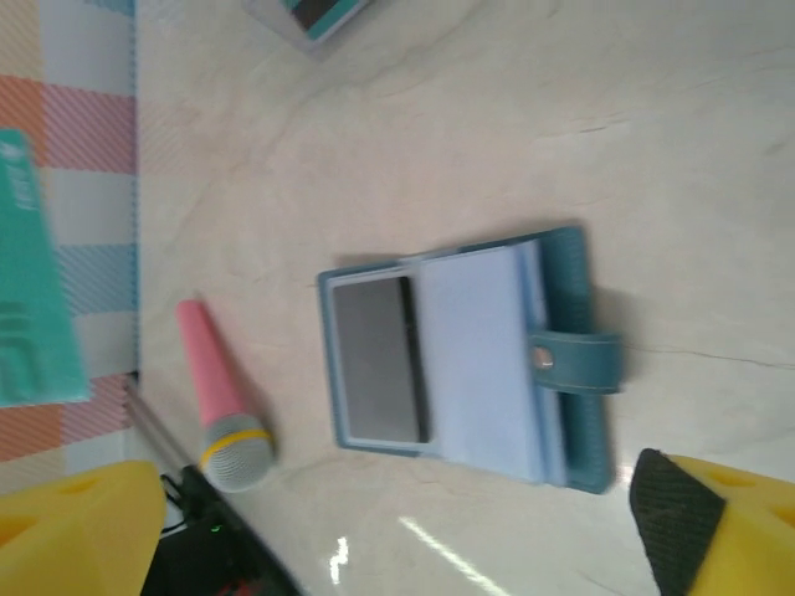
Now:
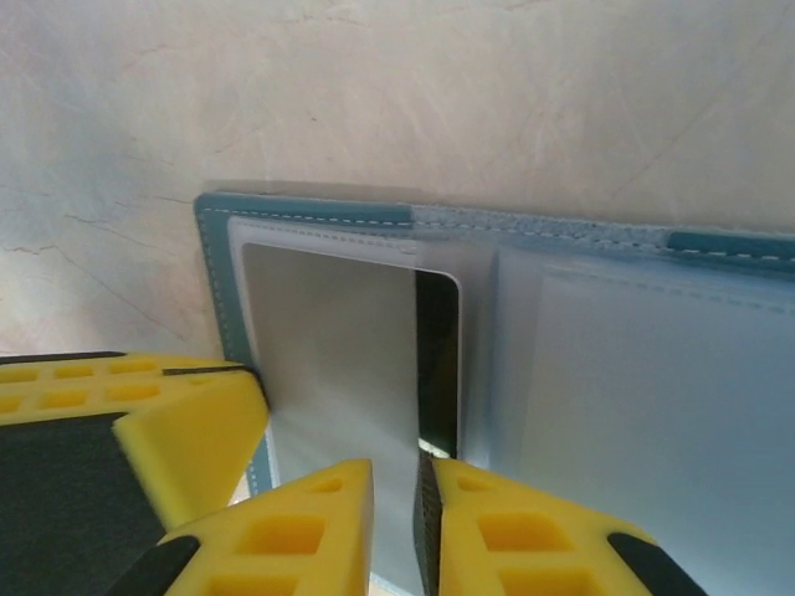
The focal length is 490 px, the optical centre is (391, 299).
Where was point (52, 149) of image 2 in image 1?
[351, 237]
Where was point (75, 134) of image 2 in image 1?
[366, 231]
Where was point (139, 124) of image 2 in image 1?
[402, 231]
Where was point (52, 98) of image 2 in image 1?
[360, 214]
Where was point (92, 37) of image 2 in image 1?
[390, 191]
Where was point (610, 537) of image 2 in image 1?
on the gripper
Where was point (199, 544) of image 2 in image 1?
on the gripper
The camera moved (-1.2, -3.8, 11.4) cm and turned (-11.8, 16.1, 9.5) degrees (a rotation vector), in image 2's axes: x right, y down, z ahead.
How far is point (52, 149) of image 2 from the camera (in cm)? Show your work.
In image 1: (351, 237)
Lens distortion: small
Corrected for the turn = (351, 237) rotated by (11.8, -16.1, -9.5) degrees = (179, 142)
Parallax in x = 179 − 52 = 127 px
Pixels from centre = 179 − 391 = -212 px
Depth = (focal length × move right − pixels from centre × move ahead) / parallax = (490 × (-1.2) − (-212) × 11.4) / 127 = (-588 − (-2416.8)) / 127 = 1828.8 / 127 = 14.4 cm
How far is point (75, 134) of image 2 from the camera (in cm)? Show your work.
In image 1: (366, 231)
Lens distortion: small
Corrected for the turn = (366, 231) rotated by (11.8, -16.1, -9.5) degrees = (195, 134)
Parallax in x = 195 − 75 = 120 px
Pixels from centre = 195 − 391 = -196 px
Depth = (focal length × move right − pixels from centre × move ahead) / parallax = (490 × (-1.2) − (-196) × 11.4) / 120 = (-588 − (-2234.4)) / 120 = 1646.4 / 120 = 13.7 cm
